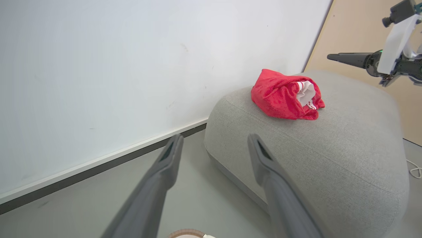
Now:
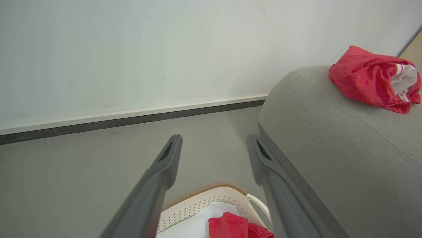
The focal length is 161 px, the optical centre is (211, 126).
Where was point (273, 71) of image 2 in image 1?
[209, 95]
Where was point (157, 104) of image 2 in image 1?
[92, 156]
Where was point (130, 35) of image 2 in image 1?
[39, 94]
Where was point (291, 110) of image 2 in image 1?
[228, 134]
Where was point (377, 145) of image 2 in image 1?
[301, 153]
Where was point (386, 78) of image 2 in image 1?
[292, 96]
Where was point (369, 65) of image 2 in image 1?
[277, 87]
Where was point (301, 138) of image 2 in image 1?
[243, 158]
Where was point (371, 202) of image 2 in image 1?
[311, 203]
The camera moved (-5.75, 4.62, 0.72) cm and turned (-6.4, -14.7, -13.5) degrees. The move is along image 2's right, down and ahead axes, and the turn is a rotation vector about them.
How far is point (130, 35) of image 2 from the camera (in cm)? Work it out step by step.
Match in image 1: (39, 94)
Lens distortion: too large to triangulate
Depth ≈ 45.0 cm
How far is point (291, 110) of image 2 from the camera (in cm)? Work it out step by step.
Match in image 1: (228, 134)
Lens distortion: small
Corrected for the turn = (228, 134) rotated by (6.4, 14.7, 13.5) degrees = (271, 125)
Disparity in x = 271 - 291 = -20 px
Pixels from centre = 271 - 211 = 60 px
Depth = (focal length · move right - pixels from centre · move ahead) / disparity = (161 · (-5.75) - 60 · 0.72) / (-20) = (-925.75 - 43.2) / (-20) = -968.95 / (-20) = 48.4 cm
